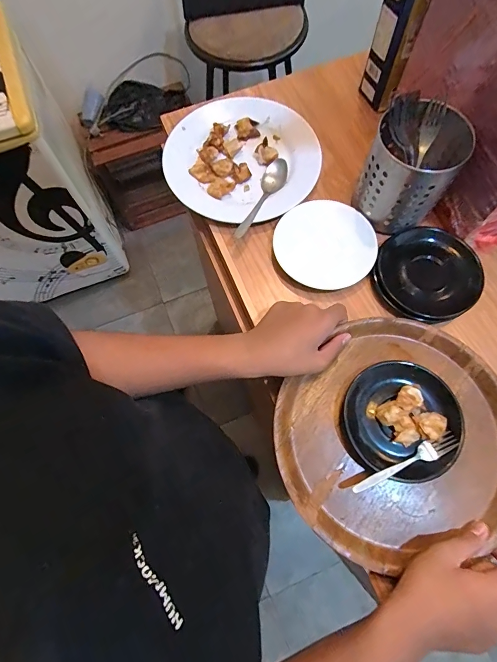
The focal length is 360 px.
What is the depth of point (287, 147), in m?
0.562
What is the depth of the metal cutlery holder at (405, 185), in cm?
49.3
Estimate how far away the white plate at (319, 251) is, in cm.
51.9
